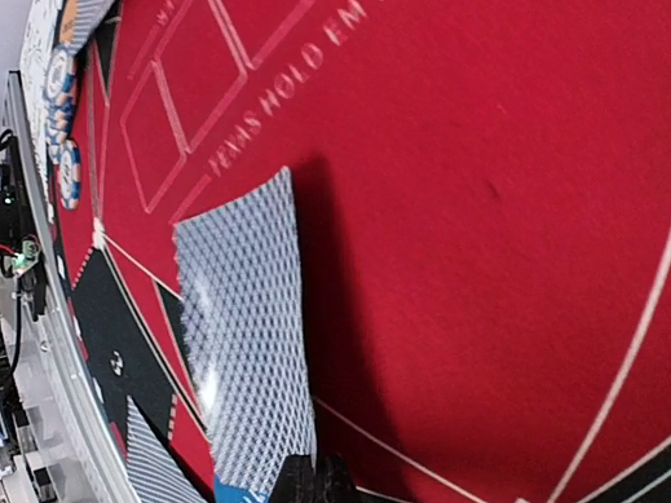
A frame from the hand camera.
distance from camera to the spot at column 292, row 190 (inches)? Roughly is fine. 4 in.
camera distance: the spot at column 109, row 20 less than the spot at column 285, row 423? No.
What's farther from the viewpoint: the spot at column 194, row 9 or the spot at column 83, row 97? The spot at column 83, row 97.
